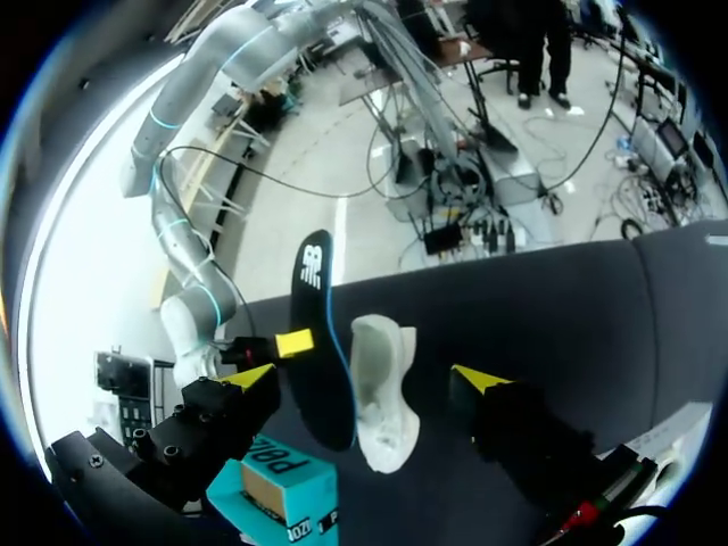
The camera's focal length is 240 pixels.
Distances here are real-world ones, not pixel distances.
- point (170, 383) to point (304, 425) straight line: 274.0 cm.
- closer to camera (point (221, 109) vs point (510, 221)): Point (510, 221).
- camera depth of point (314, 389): 24.3 cm.
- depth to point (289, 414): 51.4 cm.
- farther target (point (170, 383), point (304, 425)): Point (170, 383).
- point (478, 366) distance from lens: 35.3 cm.
